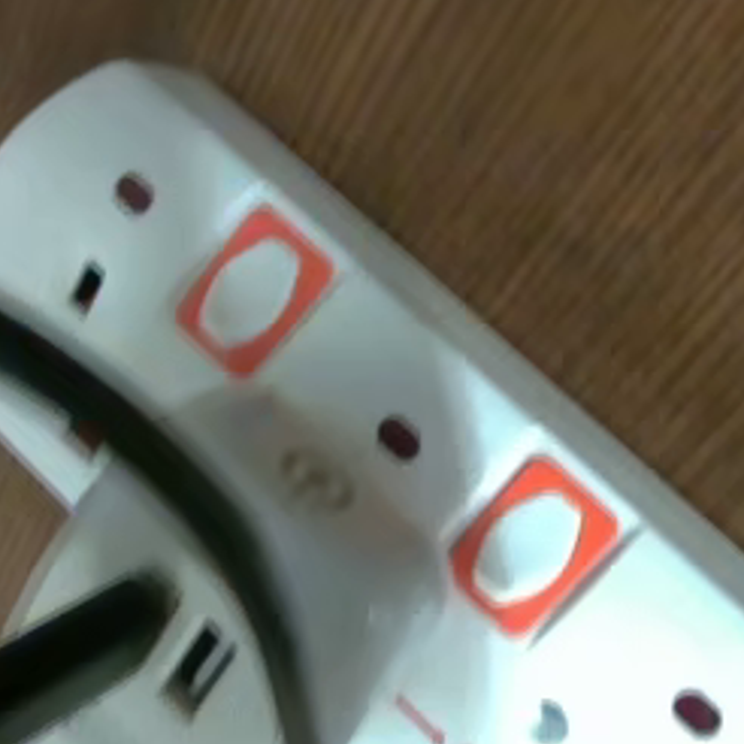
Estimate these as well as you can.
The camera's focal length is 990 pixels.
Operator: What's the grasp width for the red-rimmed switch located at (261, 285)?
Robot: 2.2 cm
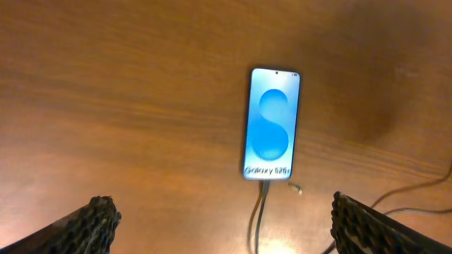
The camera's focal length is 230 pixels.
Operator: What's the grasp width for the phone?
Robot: 7.1 cm
